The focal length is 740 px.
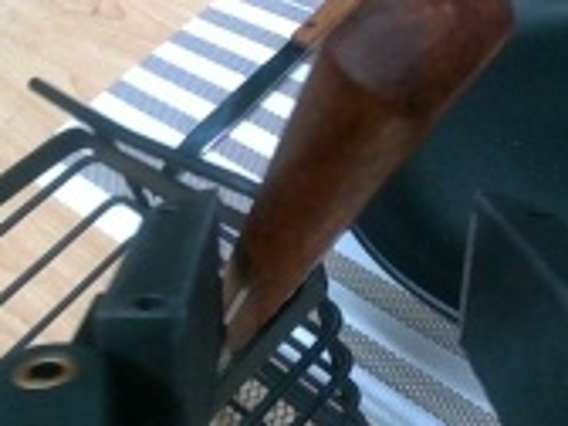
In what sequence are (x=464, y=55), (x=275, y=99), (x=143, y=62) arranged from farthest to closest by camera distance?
(x=143, y=62) > (x=275, y=99) > (x=464, y=55)

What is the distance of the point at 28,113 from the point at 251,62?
11.9 centimetres

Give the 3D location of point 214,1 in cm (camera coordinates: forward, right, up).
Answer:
(41.1, -3.9, 11.8)

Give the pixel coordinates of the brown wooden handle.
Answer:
(370,133)

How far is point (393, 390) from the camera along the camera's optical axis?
247 millimetres

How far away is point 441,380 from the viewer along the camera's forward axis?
0.247 metres

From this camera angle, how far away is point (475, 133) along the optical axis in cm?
30.0

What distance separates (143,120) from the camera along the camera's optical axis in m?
0.358

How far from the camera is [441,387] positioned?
245mm

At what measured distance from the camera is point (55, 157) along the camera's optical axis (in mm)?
173

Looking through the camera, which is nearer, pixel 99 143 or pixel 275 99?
pixel 99 143

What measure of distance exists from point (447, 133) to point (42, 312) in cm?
18.0

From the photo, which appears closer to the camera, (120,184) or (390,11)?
(390,11)

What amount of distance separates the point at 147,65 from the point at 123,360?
331 mm

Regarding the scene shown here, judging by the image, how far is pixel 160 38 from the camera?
0.398m

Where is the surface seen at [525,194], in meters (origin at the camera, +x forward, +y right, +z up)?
(0.277, 0.090, 0.007)

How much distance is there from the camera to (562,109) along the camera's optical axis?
0.299 m

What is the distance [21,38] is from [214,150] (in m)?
0.166
